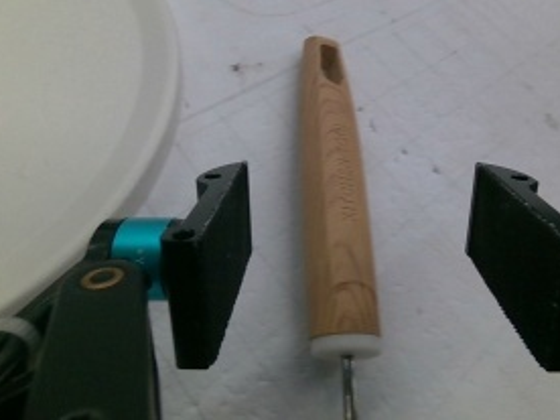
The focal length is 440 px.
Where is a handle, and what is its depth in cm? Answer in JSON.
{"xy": [337, 205], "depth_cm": 14.1}
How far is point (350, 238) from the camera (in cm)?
13.5
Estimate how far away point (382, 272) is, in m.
0.149
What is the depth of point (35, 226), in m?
0.120
